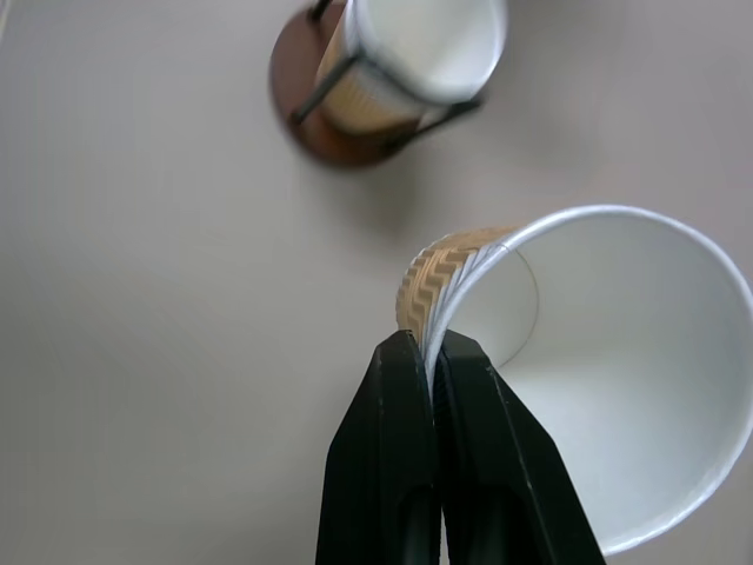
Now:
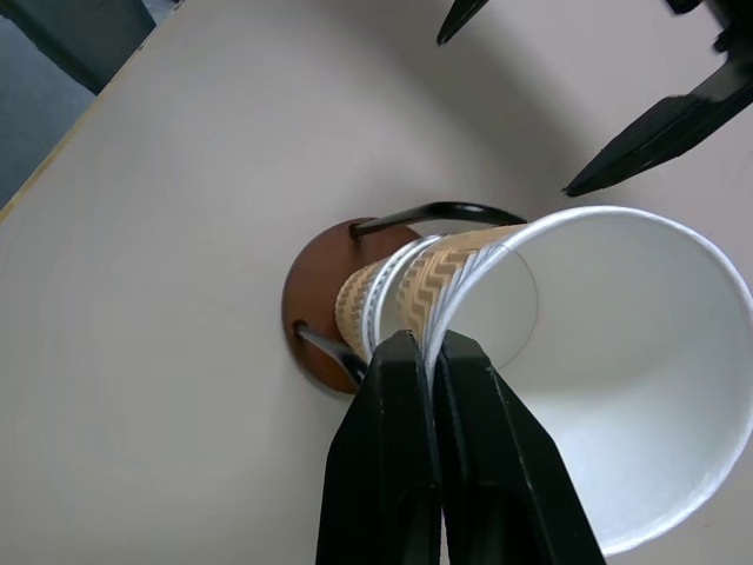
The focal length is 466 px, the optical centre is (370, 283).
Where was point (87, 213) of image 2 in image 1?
[62, 20]
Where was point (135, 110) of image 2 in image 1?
out of view
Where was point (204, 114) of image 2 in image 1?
out of view
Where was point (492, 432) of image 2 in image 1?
on the gripper
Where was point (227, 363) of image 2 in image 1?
[251, 148]
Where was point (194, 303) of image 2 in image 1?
[201, 94]
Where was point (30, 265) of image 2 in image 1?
[28, 86]
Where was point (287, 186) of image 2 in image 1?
out of view
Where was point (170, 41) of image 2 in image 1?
out of view
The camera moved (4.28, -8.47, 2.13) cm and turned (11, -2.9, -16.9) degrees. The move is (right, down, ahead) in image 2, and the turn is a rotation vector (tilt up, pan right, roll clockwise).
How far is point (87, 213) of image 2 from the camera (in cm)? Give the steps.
Match in image 1: (62, 20)
Lens distortion: small
Without the rotation = (62, 20) rotated by (-11, 2.9, 16.9) degrees = (187, 68)
Parallax in y = 68 - 213 = -145 px
Pixels from centre = 68 - 283 = -215 px
Depth = (focal length × move down - pixels from centre × move ahead) / parallax = (466 × (-8.47) - (-215) × 2.13) / (-145) = (-3947.02 - (-457.95)) / (-145) = -3489.07 / (-145) = 24.1 cm
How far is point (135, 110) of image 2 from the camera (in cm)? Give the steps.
Match in image 1: out of view, so can't triangulate
Estimated depth ≈ 24.2 cm
